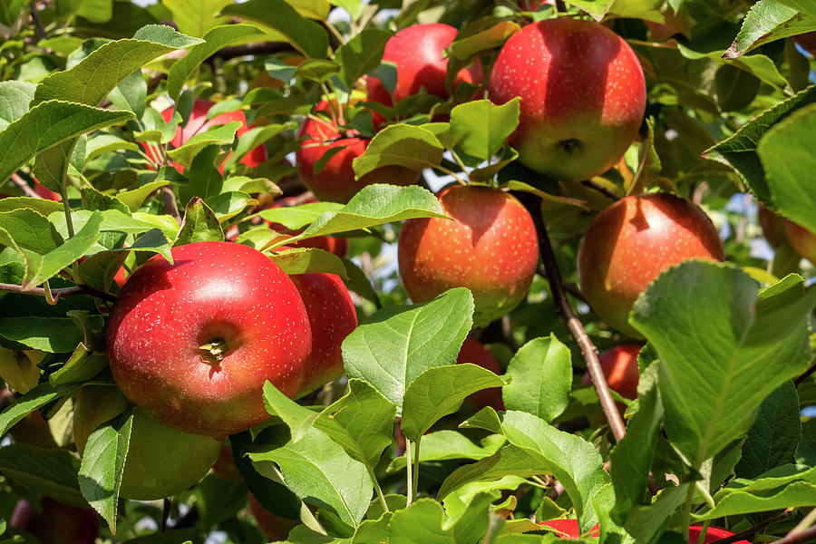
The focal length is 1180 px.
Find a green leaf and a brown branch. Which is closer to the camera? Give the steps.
Green leaf: at (110, 66), depth ≈ 46.2 cm
Brown branch: at (572, 319), depth ≈ 64.8 cm
Comparison: 46.2 < 64.8
Closer to the camera: green leaf
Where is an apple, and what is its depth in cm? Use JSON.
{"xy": [207, 336], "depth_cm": 47.3}
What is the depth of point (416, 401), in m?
0.45
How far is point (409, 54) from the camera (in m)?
0.73
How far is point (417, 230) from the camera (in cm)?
62.8
